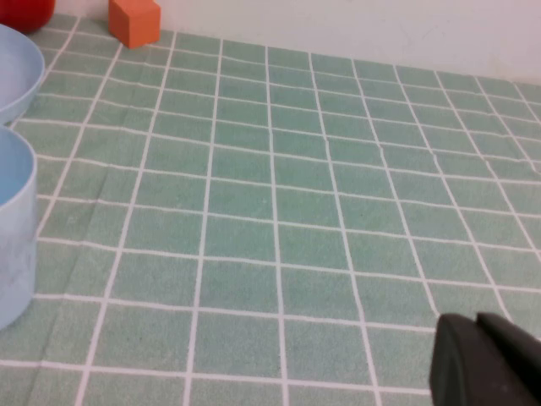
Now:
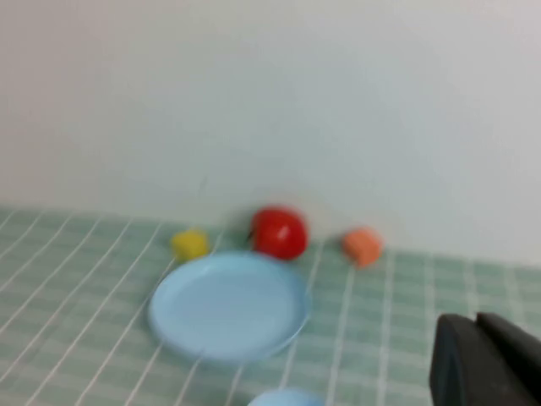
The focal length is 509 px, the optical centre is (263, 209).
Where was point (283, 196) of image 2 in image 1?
out of view
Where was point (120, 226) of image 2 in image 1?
out of view
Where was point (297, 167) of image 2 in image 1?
out of view
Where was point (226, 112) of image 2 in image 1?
out of view
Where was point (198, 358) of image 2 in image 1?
out of view
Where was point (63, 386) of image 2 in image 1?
out of view
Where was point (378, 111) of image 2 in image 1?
out of view
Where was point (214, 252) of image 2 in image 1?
out of view
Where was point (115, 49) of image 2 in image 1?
out of view
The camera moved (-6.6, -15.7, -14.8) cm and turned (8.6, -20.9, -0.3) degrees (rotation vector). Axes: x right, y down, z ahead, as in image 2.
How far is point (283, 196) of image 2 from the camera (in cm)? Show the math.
Same point in image 1: out of view, so can't triangulate
Estimated depth ≈ 71.3 cm
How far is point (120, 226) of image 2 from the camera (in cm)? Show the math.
Same point in image 1: out of view, so can't triangulate
Estimated depth ≈ 77.2 cm
